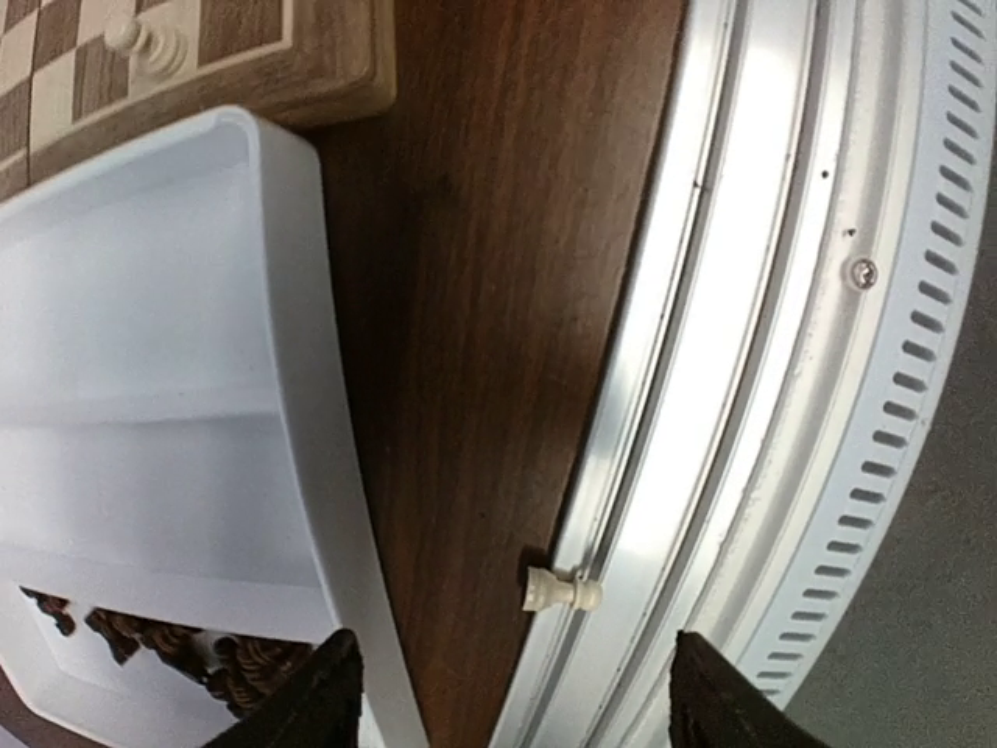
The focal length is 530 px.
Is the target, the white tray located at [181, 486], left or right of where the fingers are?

The answer is left.

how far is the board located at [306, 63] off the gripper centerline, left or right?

0.059 metres left.

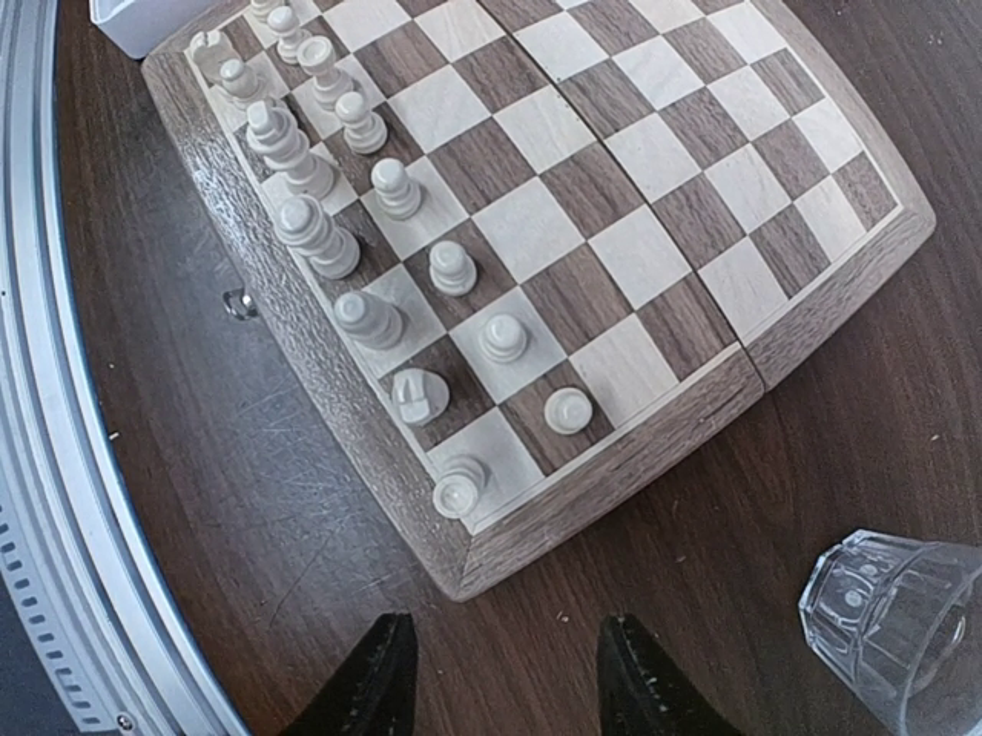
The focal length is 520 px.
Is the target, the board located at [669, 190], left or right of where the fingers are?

The answer is right.

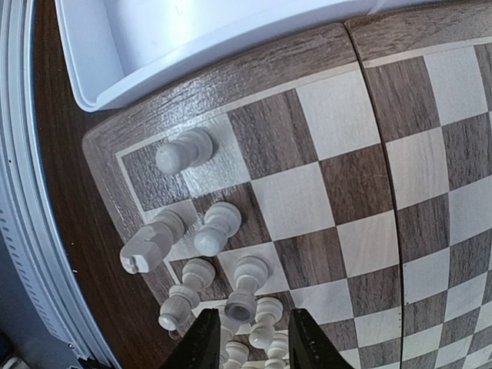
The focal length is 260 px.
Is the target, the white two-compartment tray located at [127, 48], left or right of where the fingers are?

The answer is left.

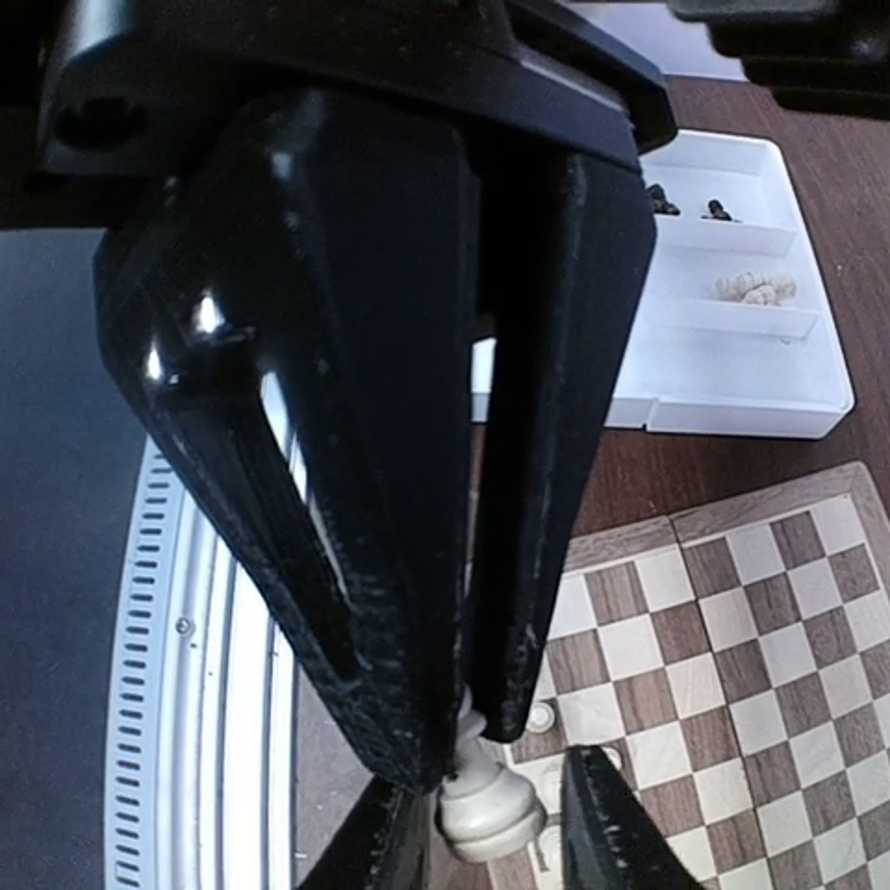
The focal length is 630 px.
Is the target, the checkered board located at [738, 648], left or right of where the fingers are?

The answer is right.

